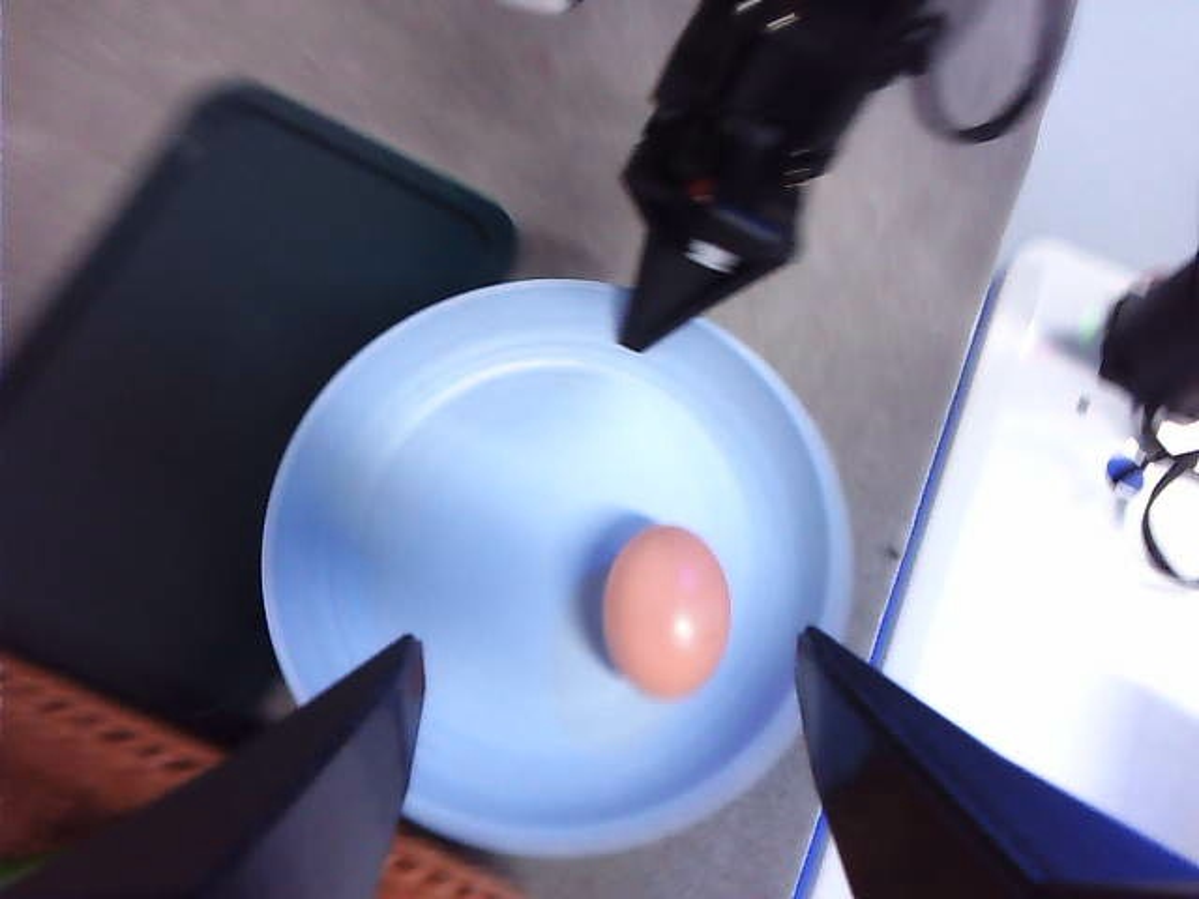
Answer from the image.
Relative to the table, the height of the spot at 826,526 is 0.06m.
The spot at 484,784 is 0.05m above the table.
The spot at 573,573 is 0.04m above the table.
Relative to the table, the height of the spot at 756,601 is 0.04m.
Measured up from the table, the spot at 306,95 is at 0.00m.
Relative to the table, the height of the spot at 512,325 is 0.05m.
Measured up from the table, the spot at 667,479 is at 0.04m.
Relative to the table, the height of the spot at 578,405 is 0.04m.
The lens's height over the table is 0.37m.
